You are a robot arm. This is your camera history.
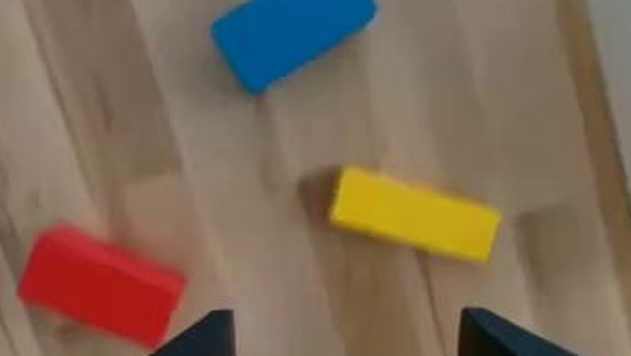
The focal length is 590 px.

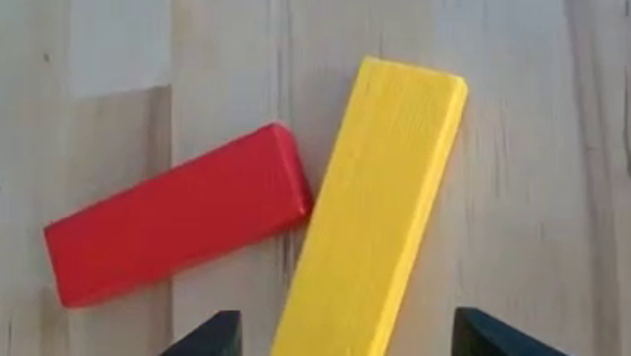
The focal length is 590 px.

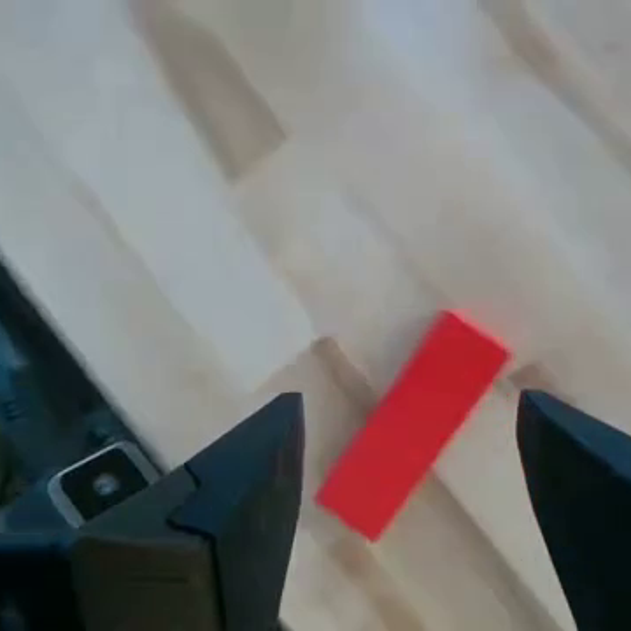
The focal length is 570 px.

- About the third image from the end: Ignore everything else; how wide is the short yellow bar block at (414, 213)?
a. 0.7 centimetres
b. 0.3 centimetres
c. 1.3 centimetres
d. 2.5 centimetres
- d. 2.5 centimetres
